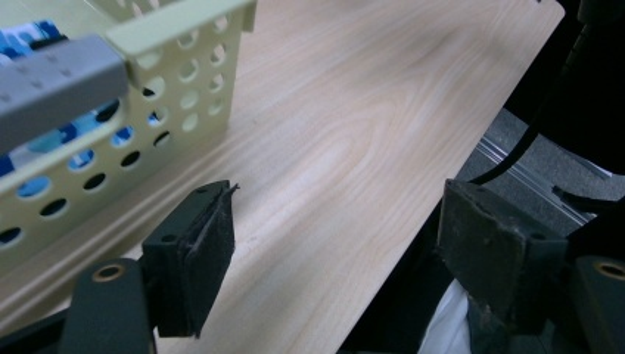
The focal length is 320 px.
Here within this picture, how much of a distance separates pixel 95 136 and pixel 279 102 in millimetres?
110

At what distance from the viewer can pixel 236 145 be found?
17.0 centimetres

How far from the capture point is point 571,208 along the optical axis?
3.615ft

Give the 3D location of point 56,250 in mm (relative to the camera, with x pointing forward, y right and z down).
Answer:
(123, -99, 28)

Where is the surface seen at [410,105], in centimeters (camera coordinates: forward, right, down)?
(22.5, 6.9, -5.0)

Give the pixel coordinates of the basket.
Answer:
[140, 96]

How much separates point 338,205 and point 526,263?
10.7 centimetres

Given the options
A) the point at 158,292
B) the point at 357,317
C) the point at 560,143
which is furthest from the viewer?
the point at 560,143

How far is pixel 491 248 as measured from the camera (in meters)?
0.074

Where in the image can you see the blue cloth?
(74, 136)

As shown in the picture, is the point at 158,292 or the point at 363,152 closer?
the point at 158,292

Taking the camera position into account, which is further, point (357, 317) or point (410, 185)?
point (410, 185)

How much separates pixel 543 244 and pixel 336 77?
17.9 cm

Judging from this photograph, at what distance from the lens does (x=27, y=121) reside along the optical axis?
68mm

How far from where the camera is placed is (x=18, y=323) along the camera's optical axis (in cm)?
10.9

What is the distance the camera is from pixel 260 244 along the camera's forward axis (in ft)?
0.478

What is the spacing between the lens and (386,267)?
0.513 feet

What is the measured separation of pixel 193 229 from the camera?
0.072 meters
